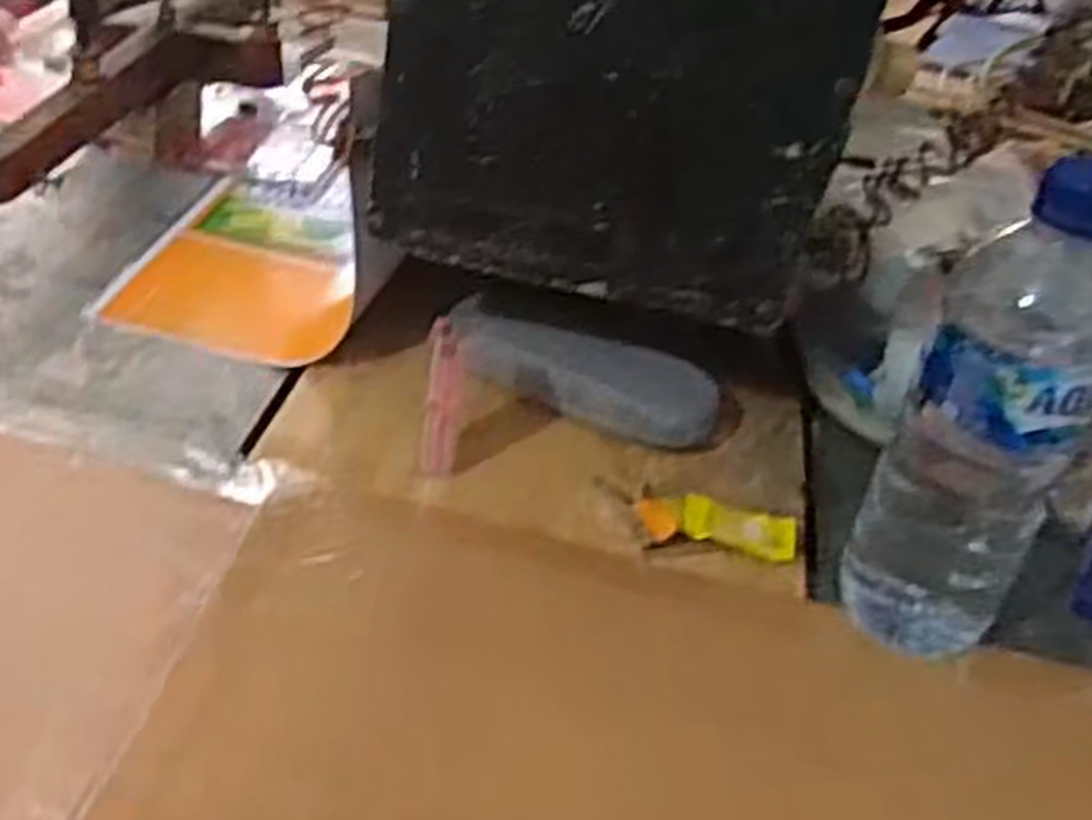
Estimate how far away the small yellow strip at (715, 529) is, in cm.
56.2
